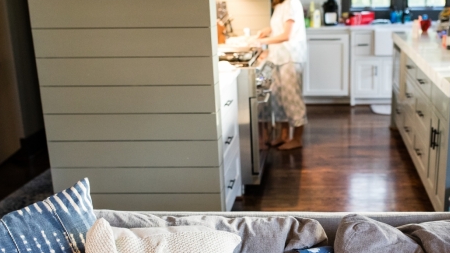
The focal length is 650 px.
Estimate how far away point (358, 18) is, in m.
7.21
